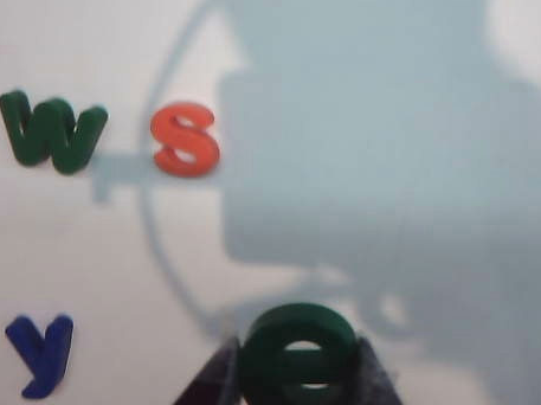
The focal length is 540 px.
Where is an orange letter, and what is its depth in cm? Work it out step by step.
Location: (181, 136)
Opposite edges: (180, 103), (189, 176)
Apparent size = sqrt((189 - 180)^2 + (176 - 103)^2) = 74 px
Actual size ≈ 2.3 cm
Distance from the camera = focal length * actual size / apparent size = 540 * 2.3 / 74 = 16.8 cm
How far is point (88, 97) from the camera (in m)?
0.171
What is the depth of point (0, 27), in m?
0.168
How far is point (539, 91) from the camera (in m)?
0.160
